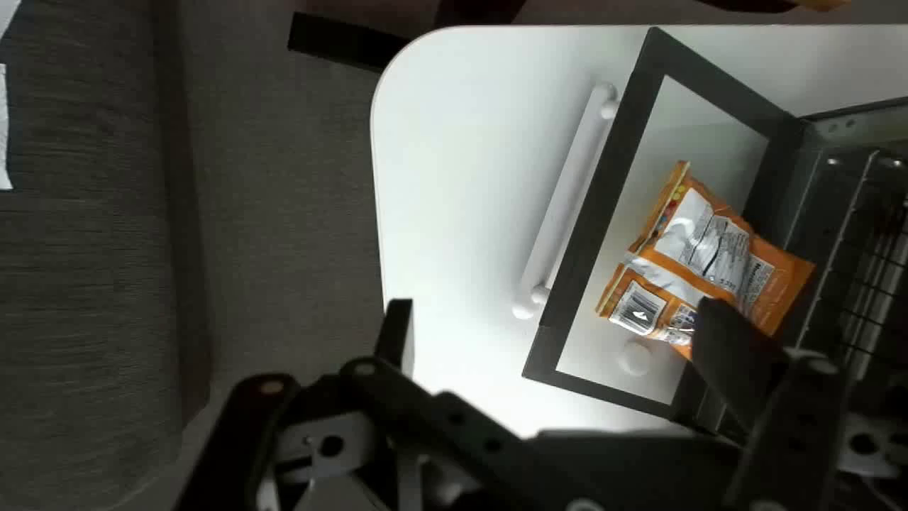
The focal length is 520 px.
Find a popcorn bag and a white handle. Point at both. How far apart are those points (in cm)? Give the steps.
Popcorn bag: at (698, 256), depth ≈ 38.7 cm
White handle: at (600, 111), depth ≈ 41.3 cm
Difference across the image ≈ 13.3 cm
Depth difference = 41.3 - 38.7 = 2.6 cm
Distance = √(difference across the image² + depth difference²) = √(13.3² + 2.6²) = 13.6 cm
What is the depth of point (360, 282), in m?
1.17
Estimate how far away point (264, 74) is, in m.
1.09
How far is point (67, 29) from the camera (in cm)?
71.5
